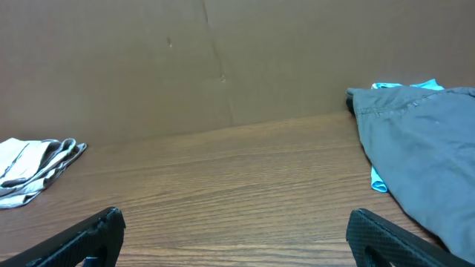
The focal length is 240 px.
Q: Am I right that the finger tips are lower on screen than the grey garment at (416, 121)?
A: Yes.
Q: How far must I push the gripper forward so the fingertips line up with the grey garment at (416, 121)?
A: Still 30.1 cm.
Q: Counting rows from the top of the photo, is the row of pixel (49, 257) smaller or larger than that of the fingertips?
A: The row number is larger for pixel (49, 257).
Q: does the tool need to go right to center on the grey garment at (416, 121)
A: Yes
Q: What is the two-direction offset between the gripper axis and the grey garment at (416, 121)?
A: Move the gripper 30.2 cm right and 7.7 cm down.
